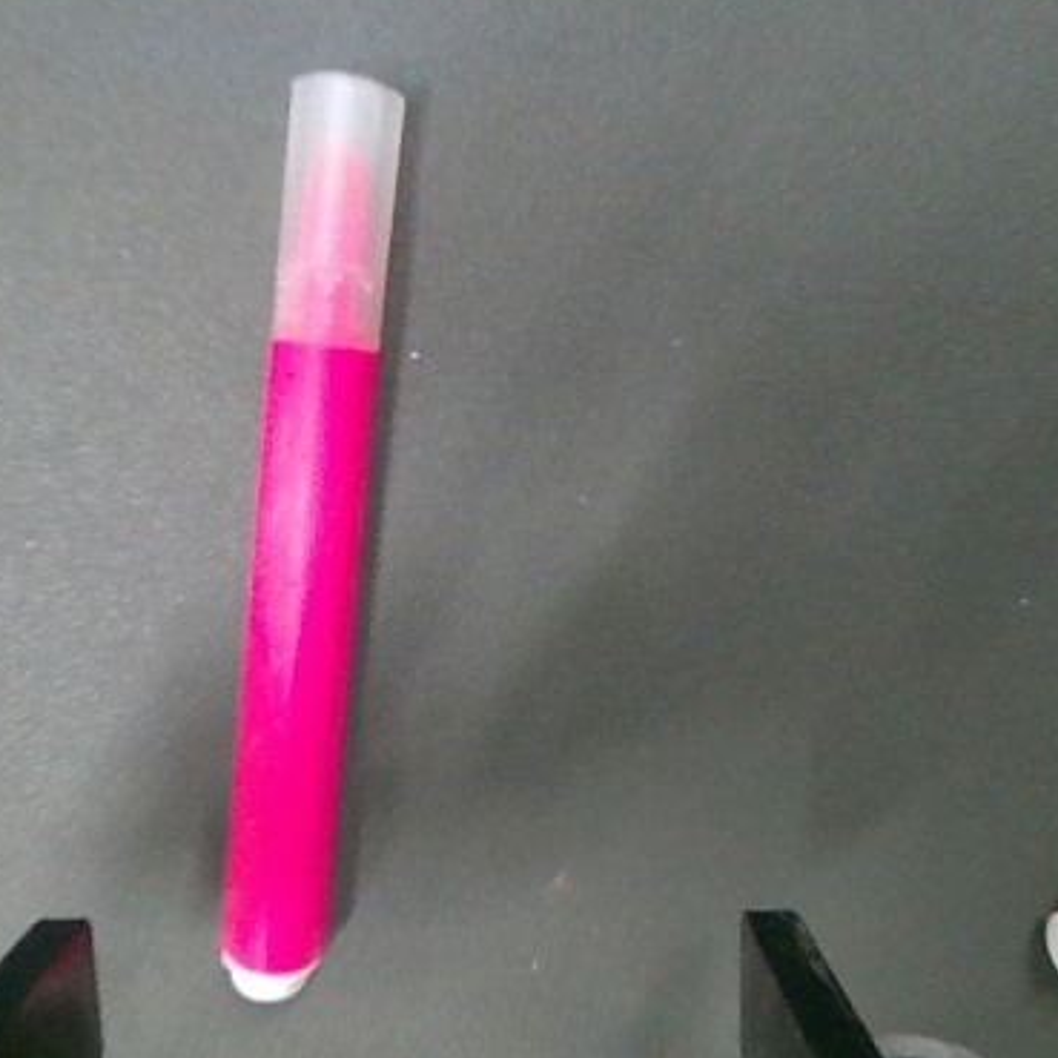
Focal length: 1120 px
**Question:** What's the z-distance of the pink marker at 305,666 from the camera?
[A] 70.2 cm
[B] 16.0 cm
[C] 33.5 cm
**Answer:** [B]

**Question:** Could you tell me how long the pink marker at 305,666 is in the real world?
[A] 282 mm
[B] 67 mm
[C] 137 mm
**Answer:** [C]

